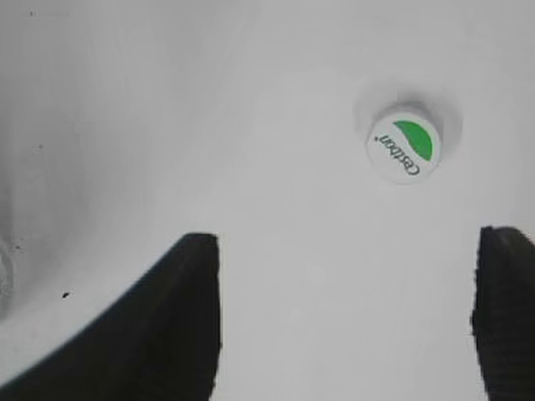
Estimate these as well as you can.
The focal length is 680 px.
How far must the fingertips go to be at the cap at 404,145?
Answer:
6.5 inches
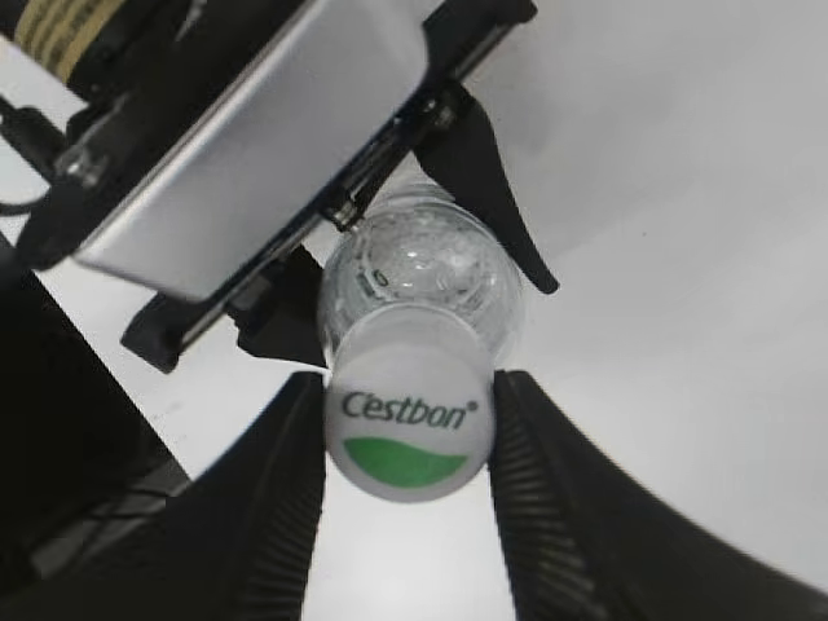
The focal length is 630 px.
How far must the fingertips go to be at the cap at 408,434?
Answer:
0.4 inches
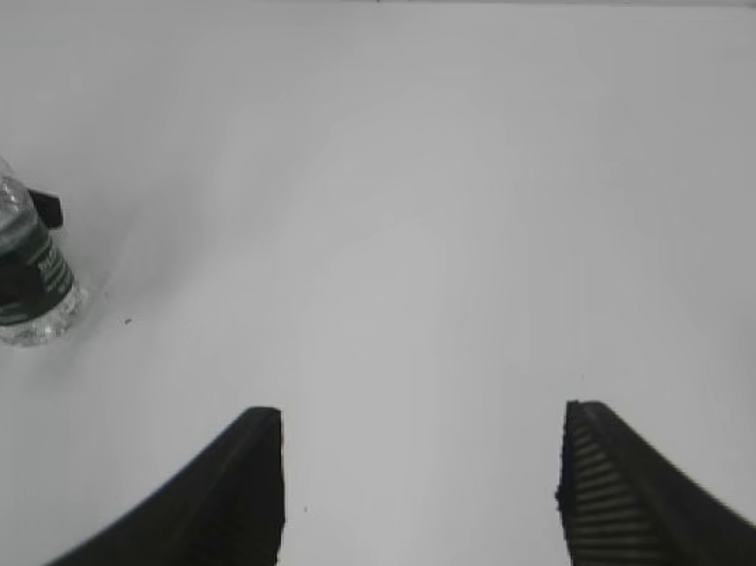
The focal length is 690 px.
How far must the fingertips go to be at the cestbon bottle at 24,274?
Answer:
13.8 inches
